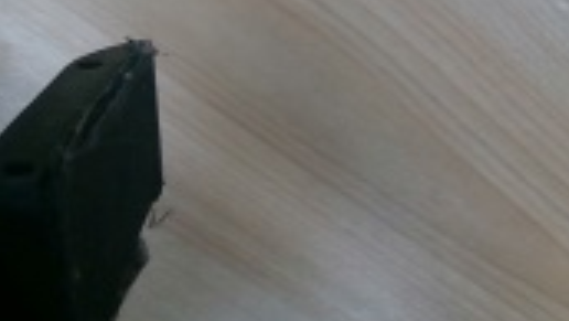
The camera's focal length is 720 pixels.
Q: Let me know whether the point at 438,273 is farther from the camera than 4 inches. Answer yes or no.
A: yes
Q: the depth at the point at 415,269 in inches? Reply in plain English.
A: The point at 415,269 is at a depth of 6.6 inches.
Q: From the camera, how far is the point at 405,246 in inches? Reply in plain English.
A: The estimated depth of the point at 405,246 from the camera is 6.5 inches.
